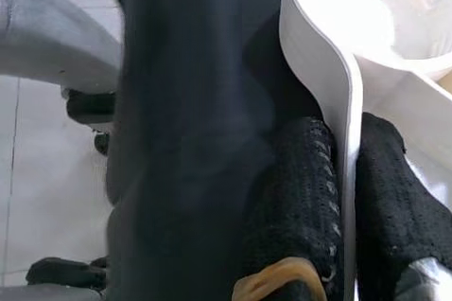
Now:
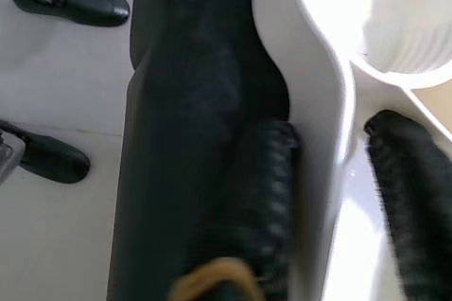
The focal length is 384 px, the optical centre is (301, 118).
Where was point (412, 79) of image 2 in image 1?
moved
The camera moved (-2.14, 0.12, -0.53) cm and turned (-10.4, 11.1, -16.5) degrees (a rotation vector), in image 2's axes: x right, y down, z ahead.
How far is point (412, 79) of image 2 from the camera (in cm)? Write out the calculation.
In image 1: it moved, so can't triangulate
Estimated depth ≈ 9.6 cm
